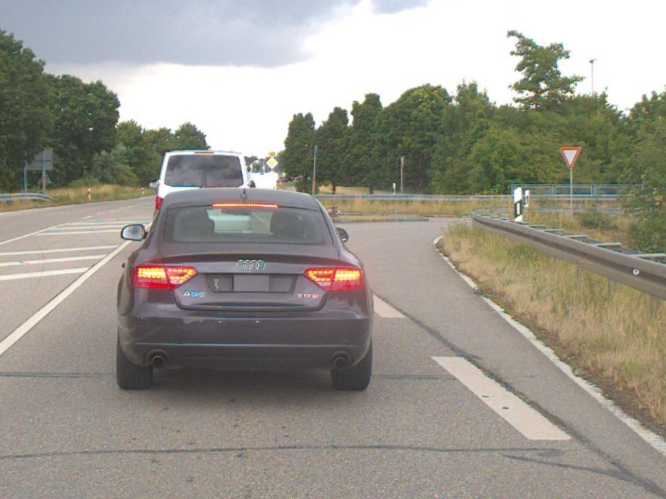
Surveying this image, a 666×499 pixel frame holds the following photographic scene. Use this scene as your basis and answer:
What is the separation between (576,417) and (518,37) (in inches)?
2627

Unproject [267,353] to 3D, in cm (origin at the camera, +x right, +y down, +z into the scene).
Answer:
(-42, 63, 762)

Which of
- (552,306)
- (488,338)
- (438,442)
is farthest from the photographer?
(552,306)

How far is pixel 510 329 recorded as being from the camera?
1208 centimetres

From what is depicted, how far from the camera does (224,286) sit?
25.0ft

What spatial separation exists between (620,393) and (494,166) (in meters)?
58.8

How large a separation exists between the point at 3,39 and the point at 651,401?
6372 centimetres

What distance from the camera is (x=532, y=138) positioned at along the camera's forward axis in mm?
69561

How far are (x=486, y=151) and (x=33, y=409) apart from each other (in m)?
61.6

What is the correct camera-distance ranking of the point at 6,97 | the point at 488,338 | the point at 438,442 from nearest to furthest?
the point at 438,442 < the point at 488,338 < the point at 6,97

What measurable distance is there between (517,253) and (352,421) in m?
12.0

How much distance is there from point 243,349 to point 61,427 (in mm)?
1255

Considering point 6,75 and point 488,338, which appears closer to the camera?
point 488,338

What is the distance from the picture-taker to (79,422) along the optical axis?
737 cm

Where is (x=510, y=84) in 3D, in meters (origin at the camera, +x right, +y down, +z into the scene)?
(10.87, -9.64, 73.03)

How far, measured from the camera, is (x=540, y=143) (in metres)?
69.4

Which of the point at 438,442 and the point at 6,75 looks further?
the point at 6,75

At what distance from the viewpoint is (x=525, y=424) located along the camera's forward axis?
7561 mm

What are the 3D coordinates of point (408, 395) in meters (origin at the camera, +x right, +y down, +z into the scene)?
(0.52, 0.97, 8.45)

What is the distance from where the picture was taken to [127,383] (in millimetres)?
7962

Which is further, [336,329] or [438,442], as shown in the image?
[336,329]

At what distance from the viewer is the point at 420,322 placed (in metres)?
12.7

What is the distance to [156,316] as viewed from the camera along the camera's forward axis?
7.52 metres
